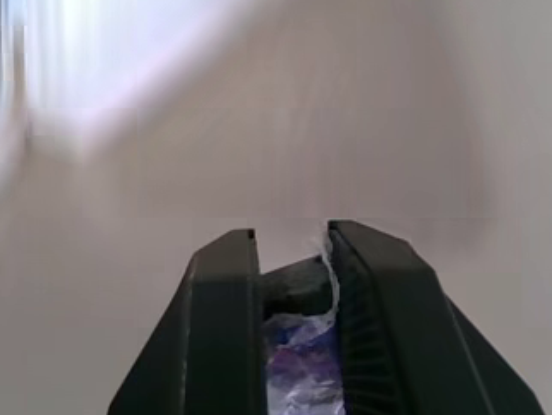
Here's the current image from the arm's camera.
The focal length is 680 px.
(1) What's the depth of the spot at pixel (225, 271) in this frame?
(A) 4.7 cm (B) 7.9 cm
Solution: (B) 7.9 cm
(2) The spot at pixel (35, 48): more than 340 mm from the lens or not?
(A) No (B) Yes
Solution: (A) No
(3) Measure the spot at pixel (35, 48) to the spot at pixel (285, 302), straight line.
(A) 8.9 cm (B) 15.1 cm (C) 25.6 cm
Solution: (A) 8.9 cm
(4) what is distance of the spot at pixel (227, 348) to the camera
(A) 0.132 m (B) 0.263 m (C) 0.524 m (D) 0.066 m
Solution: (D) 0.066 m
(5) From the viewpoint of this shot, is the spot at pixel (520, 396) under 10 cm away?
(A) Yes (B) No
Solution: (A) Yes
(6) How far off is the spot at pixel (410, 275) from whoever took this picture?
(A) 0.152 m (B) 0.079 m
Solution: (B) 0.079 m
